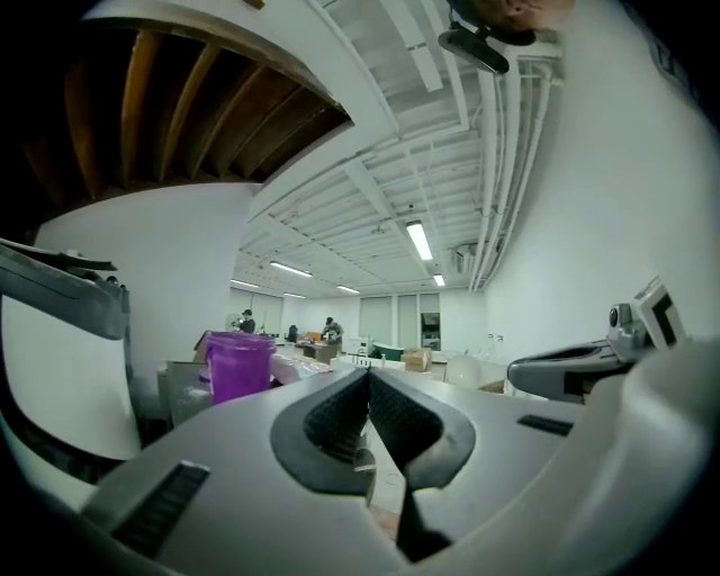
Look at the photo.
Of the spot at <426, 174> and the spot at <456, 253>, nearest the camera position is the spot at <426, 174>.
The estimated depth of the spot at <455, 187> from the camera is 1.67 m.
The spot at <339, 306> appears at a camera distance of 5.90 m.
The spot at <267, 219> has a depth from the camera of 2.32 m.
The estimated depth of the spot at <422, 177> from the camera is 1.59 m.
